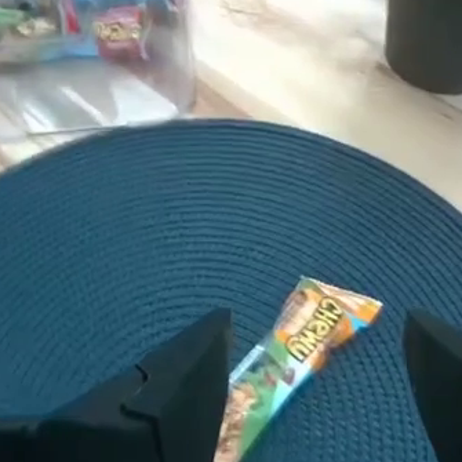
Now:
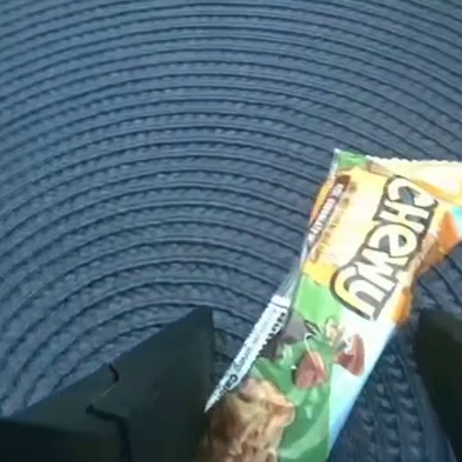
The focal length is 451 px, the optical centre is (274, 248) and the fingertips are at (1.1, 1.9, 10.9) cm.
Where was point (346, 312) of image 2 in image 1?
[290, 356]
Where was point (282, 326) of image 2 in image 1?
[258, 359]
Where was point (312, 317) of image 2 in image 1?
[274, 356]
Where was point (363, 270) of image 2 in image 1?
[302, 339]
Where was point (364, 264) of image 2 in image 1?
[303, 336]
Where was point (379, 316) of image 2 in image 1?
[305, 361]
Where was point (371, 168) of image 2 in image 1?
[316, 290]
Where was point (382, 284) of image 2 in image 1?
[309, 347]
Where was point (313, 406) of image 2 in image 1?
[267, 396]
